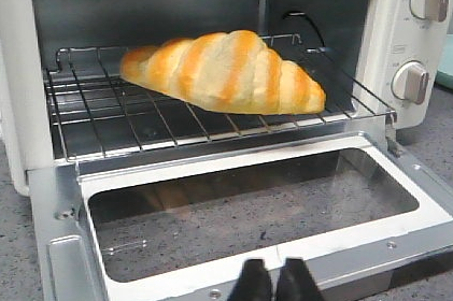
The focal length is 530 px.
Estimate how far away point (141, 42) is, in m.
0.55
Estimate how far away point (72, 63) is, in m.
0.52
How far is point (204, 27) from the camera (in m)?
0.58
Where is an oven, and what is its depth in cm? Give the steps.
Location: (350, 205)
Endpoints: (4, 142), (435, 69)
Span in pixels = √((435 − 4)² + (142 − 69)²) = 437 px
Actual span ≈ 34.4 cm
Distance = focal length × actual span / span in pixels = 530 × 34.4 / 437 = 41.7 cm
